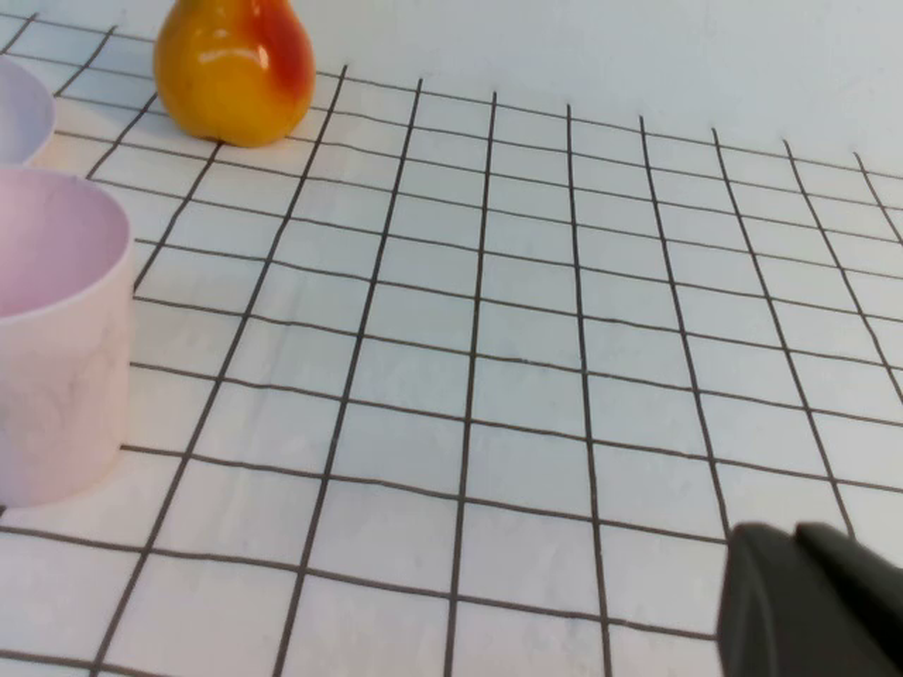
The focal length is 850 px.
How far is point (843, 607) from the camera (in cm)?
9.0
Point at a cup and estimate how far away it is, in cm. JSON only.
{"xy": [50, 353], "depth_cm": 23.6}
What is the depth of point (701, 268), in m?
0.442
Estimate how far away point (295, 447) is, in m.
0.308
